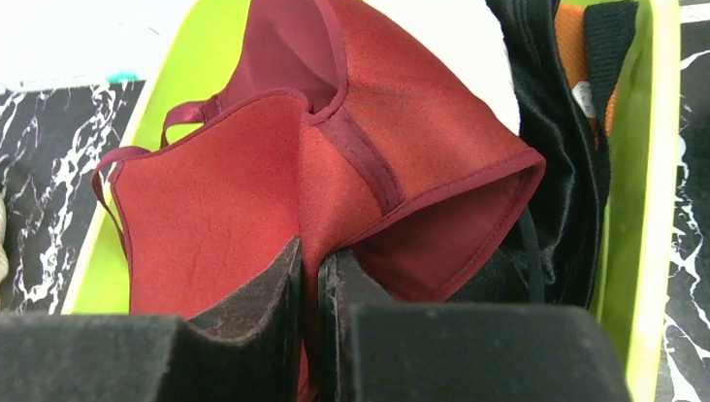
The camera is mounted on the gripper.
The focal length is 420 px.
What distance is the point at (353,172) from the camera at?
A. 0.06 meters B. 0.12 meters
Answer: B
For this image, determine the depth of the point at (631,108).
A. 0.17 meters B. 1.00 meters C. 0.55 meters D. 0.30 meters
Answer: A
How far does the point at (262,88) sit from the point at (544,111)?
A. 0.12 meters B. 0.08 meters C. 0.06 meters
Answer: A
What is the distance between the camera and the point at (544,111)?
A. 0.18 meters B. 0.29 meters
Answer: A
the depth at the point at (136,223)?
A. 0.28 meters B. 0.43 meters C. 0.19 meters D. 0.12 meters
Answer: C
